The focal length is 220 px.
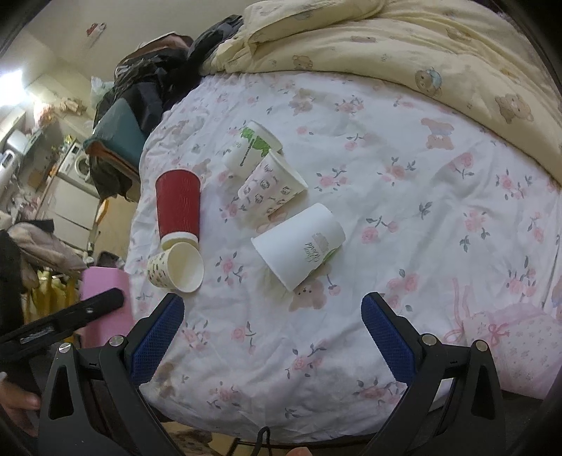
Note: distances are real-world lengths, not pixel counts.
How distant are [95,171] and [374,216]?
1.029 metres

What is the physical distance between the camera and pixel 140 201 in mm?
433

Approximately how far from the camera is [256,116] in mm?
413

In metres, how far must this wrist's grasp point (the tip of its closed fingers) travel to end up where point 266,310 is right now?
0.125

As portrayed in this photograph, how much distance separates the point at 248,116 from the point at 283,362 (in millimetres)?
457

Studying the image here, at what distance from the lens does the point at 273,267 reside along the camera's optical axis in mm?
191

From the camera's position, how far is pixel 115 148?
47.7 cm

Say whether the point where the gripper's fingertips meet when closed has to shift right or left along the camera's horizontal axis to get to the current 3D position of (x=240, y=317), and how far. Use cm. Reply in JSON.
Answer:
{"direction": "left", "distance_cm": 4.1}

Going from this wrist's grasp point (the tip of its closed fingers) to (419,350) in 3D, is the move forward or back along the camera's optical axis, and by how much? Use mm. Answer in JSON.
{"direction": "back", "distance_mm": 72}

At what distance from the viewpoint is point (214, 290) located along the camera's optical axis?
28.6 centimetres

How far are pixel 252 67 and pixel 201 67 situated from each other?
41.5cm

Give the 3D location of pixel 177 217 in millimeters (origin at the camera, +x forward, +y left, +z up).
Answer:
(296, 139, 23)

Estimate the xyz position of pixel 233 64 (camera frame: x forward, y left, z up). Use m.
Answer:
(0.518, 0.121, 0.529)

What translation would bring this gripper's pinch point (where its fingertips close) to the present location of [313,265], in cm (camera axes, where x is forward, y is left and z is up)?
(7.8, -3.9, 0.5)

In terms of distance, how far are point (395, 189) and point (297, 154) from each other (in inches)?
6.27

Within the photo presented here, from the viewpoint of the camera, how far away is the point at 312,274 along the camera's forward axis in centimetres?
23.2

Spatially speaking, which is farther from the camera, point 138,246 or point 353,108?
point 138,246

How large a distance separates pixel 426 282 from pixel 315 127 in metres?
0.282

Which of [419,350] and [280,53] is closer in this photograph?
[419,350]

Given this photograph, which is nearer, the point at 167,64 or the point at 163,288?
the point at 163,288

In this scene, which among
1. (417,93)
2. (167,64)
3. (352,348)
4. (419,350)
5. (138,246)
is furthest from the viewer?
(167,64)

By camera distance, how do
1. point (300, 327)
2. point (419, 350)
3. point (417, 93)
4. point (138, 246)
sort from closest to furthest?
1. point (419, 350)
2. point (300, 327)
3. point (417, 93)
4. point (138, 246)

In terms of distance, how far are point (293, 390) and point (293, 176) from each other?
0.233 m

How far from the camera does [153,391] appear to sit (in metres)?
0.236

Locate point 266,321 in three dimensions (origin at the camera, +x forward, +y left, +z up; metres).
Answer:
(0.234, 0.007, -0.102)

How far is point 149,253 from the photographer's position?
366mm

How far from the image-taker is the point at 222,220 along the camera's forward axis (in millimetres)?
331
